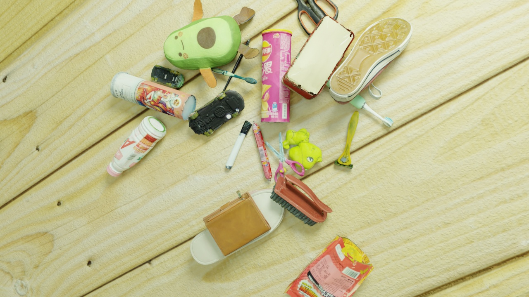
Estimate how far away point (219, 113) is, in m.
0.920
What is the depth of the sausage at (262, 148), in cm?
93.1
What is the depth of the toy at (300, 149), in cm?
89.9
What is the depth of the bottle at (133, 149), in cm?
100.6
